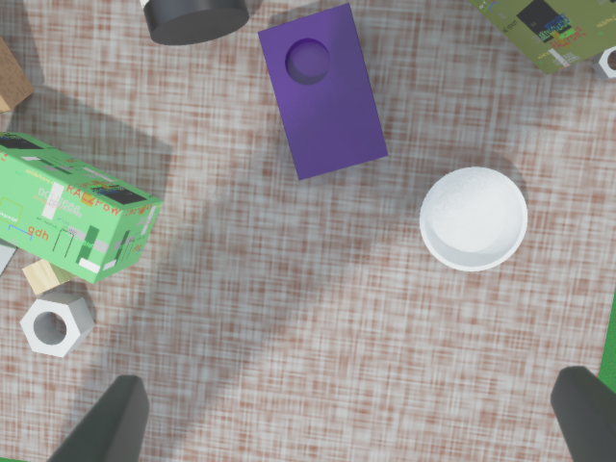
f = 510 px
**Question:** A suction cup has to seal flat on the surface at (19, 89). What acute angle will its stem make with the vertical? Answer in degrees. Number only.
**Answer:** 90

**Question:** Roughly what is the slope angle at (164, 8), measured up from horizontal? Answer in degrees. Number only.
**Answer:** 21

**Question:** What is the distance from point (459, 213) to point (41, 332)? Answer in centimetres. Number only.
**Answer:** 30.1

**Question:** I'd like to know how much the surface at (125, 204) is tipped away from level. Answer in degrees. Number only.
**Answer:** 90

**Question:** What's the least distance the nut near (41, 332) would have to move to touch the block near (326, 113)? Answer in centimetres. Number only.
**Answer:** 18.1

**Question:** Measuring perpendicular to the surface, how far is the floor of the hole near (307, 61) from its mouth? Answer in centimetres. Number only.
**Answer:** 1.1

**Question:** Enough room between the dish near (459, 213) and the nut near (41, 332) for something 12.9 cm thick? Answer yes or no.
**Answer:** yes

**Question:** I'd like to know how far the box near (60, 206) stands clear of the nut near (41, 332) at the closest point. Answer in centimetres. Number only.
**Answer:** 4.2

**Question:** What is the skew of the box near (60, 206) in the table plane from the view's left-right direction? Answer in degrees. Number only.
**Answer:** 25

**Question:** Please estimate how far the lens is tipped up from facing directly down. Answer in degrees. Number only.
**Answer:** 10

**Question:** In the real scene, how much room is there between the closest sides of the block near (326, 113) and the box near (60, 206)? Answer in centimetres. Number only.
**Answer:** 9.7

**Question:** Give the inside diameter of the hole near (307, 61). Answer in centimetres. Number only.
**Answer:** 2.8

